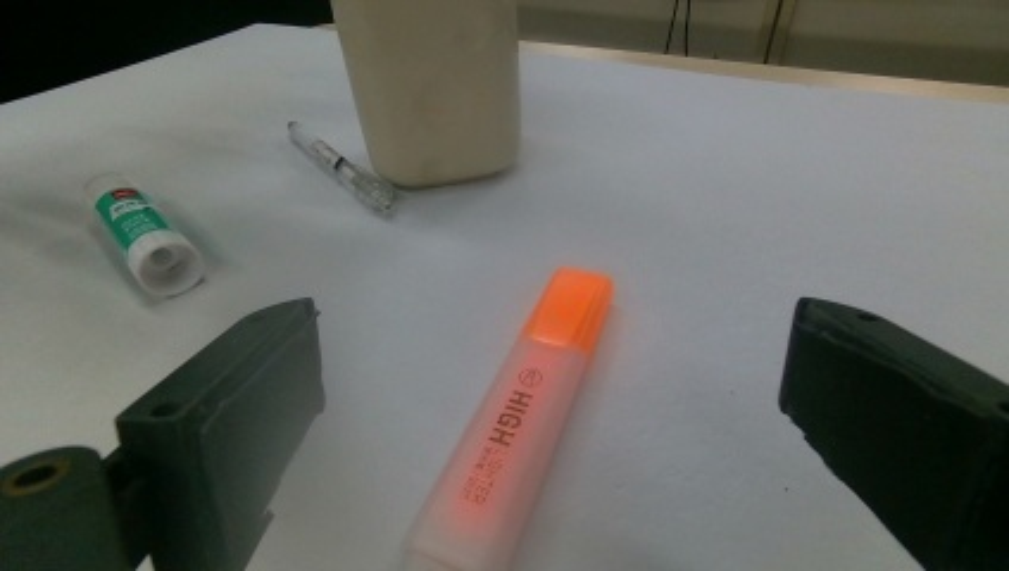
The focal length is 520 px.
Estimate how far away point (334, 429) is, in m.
0.163
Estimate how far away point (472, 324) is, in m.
0.195
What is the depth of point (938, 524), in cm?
6.5
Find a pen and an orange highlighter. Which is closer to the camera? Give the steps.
Pen: at (372, 191), depth ≈ 26.4 cm
Orange highlighter: at (467, 529), depth ≈ 12.4 cm
Compare the depths: 12.4 < 26.4
Closer to the camera: orange highlighter
